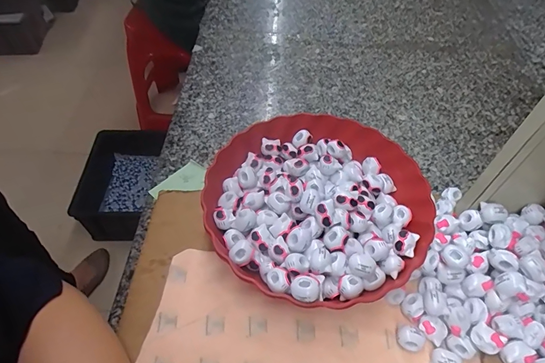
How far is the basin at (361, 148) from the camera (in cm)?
40.6
